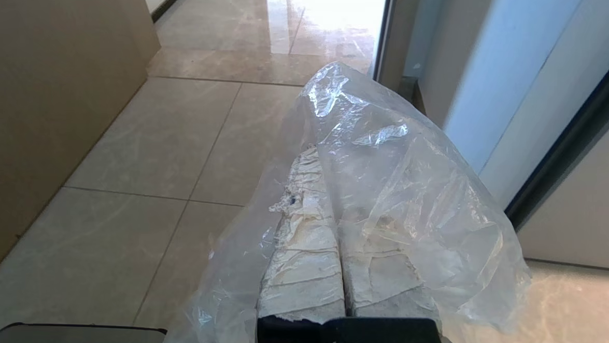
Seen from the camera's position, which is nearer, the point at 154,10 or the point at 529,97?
the point at 529,97

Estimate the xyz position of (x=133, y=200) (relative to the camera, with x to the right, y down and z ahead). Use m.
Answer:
(-0.491, 0.084, 0.951)

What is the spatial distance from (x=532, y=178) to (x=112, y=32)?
132.3cm

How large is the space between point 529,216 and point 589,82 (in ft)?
0.953

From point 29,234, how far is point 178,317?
507 millimetres

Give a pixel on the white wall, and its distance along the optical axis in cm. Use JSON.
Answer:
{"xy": [490, 84], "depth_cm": 68.0}

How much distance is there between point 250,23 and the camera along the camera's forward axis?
1754mm

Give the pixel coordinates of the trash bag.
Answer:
(412, 198)

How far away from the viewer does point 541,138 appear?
1.999 ft

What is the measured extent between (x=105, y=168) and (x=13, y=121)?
0.267m

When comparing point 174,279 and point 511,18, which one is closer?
point 511,18

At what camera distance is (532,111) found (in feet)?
1.878

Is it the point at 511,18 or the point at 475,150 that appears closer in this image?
the point at 511,18

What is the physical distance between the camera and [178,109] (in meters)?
1.247

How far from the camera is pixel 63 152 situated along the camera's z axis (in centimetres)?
97.9

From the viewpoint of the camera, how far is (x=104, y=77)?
1.129 meters

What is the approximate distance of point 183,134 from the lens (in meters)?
1.149

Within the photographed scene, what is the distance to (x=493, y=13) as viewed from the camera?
0.692 m

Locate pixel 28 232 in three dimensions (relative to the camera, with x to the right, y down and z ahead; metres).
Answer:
(-0.742, 0.163, 0.878)

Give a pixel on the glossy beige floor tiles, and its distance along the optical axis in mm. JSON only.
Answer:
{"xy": [138, 239], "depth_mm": 864}
